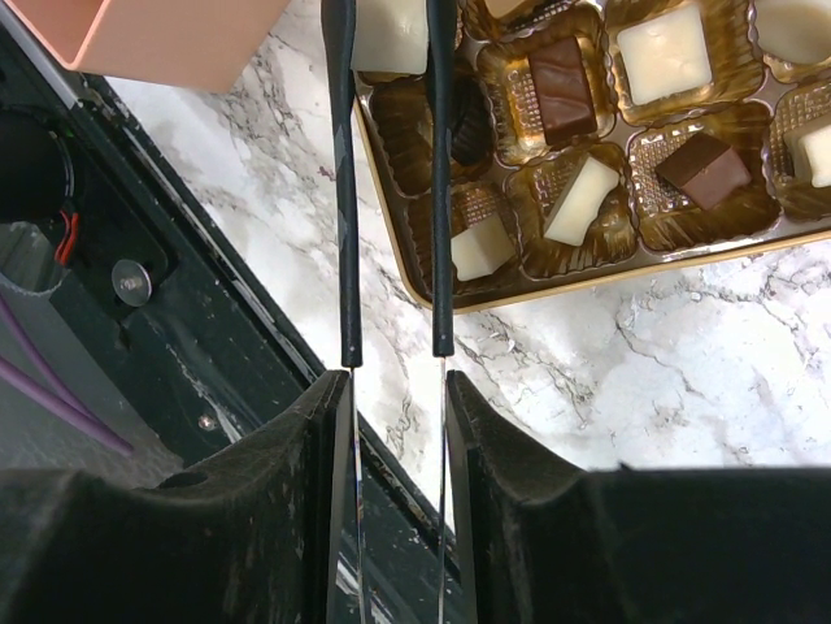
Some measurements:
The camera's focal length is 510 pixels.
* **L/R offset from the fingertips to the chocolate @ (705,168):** right 105 mm
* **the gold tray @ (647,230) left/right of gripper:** right
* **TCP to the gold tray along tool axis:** 70 mm
